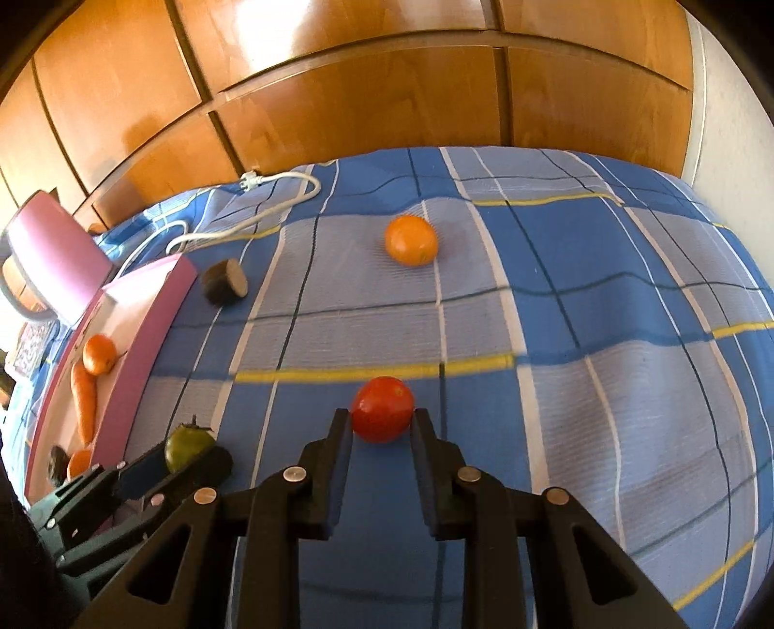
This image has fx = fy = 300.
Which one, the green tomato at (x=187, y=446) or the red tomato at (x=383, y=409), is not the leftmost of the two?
the red tomato
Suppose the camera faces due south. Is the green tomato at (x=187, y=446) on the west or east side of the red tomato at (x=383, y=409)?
east
